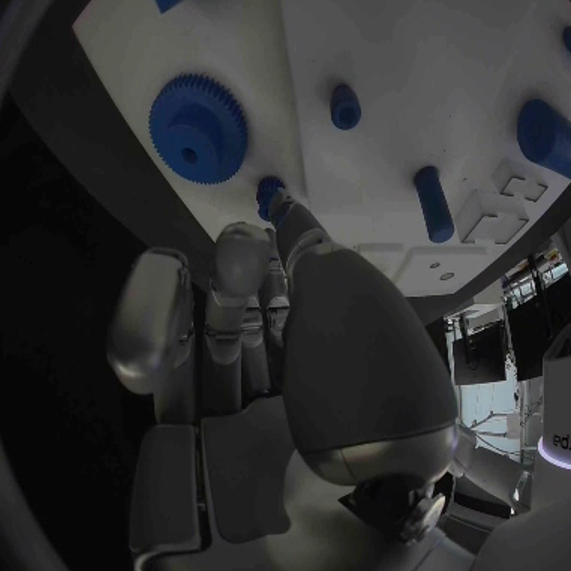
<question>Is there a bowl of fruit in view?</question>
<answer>No, there is no bowl of fruit in view.</answer>
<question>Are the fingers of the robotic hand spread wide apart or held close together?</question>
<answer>Held close together</answer>
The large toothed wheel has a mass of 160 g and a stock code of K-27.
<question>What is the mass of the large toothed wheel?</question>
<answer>The mass of the large toothed wheel is 160 g.</answer>
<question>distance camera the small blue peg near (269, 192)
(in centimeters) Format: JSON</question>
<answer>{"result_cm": 13.4}</answer>
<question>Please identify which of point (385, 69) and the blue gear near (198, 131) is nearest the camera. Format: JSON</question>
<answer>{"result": "point (385, 69)"}</answer>
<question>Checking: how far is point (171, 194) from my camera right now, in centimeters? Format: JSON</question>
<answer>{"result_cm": 16.1}</answer>
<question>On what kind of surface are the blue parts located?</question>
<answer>The blue parts are located on a pale, flat surface.</answer>
